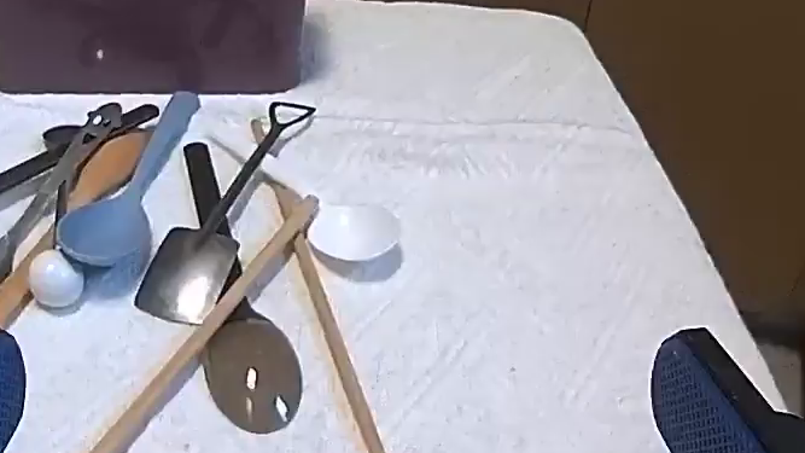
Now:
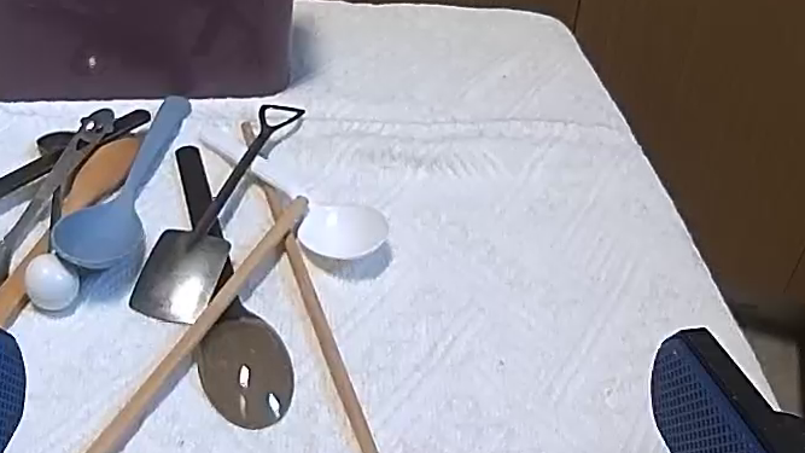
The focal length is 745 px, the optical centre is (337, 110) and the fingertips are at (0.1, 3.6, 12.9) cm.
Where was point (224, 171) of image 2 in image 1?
[233, 169]
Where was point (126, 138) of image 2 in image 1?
[133, 133]
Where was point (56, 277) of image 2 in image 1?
[60, 273]
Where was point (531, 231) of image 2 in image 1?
[543, 234]
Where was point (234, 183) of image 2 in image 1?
[243, 180]
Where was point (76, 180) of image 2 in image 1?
[82, 175]
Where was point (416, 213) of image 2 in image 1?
[428, 214]
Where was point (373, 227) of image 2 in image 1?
[384, 228]
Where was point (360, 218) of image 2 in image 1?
[371, 218]
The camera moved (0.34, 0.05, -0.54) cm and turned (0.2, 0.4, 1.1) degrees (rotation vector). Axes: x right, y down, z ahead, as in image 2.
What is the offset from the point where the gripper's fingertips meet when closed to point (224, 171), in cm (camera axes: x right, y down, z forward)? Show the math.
Same point in image 1: (233, 169)
Lens distortion: small
With the camera's turn undone = (233, 169) rotated by (-0.2, -0.4, -1.1) degrees = (229, 174)
Shift in x = 229 − 224 = 5 px, too small to triangulate
Depth ≈ 35.6 cm
Right of the camera = (x − centre x) × depth ÷ focal length = (224 − 337) × 35.6 ÷ 745 = -5.4 cm
Down from the camera = (y − centre y) × depth ÷ focal length = (171 − 110) × 35.6 ÷ 745 = 2.9 cm
Offset = (right, down, depth) − fingertips = (-5.4, 2.9, 35.6) − (0.1, 3.6, 12.9) = (-5.5, -0.7, 22.7) cm
Between the fingers? no
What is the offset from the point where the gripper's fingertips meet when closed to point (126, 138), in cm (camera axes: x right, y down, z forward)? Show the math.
Same point in image 1: (133, 133)
Lens distortion: small
With the camera's turn undone = (133, 133) rotated by (-0.2, -0.4, -1.1) degrees = (128, 140)
Shift in x = 128 − 126 = 2 px, too small to triangulate
Depth ≈ 36.3 cm
Right of the camera ≈ -10.6 cm
Down from the camera ≈ 1.4 cm
Offset = (right, down, depth) − fingertips = (-10.6, 1.4, 36.3) − (0.1, 3.6, 12.9) = (-10.7, -2.2, 23.4) cm
Between the fingers? no
